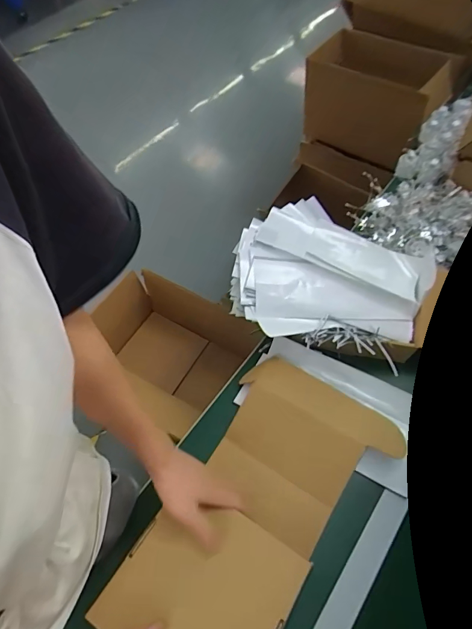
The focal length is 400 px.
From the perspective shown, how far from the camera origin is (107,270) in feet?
1.275

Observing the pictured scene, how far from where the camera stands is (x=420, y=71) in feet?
3.750

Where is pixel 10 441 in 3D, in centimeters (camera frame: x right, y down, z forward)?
(-14.8, 8.3, 26.0)

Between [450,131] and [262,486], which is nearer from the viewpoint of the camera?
[262,486]

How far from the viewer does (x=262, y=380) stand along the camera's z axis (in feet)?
2.195

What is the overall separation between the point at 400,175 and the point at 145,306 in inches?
29.08

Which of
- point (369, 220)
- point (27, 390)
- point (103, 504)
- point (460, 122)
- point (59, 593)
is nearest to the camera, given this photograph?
point (27, 390)

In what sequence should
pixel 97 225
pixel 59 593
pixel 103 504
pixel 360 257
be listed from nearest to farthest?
pixel 97 225
pixel 59 593
pixel 103 504
pixel 360 257

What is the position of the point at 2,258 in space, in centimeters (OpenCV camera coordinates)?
(-12.9, -3.1, 21.8)

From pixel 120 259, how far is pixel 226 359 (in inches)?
27.33

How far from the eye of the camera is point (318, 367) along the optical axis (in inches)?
26.94

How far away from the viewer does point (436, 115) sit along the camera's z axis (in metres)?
1.005

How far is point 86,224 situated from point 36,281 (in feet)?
0.420

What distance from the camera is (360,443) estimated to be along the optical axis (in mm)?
594

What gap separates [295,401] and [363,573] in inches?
9.96

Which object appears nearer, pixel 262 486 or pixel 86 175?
pixel 86 175

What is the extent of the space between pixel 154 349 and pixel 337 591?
0.759m

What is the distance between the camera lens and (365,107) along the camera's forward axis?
1.284m

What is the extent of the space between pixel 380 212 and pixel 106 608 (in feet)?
2.747

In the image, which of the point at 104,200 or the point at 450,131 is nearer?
the point at 104,200

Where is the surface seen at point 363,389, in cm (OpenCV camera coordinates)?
(20.9, 12.3, 65.0)

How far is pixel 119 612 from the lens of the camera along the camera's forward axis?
1.521 ft

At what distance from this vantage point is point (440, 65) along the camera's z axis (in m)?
1.100
